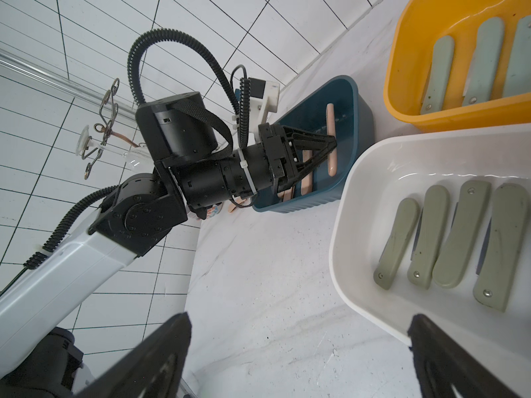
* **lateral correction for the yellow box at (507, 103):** right
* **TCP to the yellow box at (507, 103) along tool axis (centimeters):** 11.3
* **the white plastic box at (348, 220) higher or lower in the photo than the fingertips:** higher
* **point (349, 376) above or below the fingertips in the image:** below
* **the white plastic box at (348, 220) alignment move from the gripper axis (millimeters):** right 56 and down 49
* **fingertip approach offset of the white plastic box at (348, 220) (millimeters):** 160
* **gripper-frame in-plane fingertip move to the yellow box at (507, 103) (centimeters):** right 15.1 and up 7.4
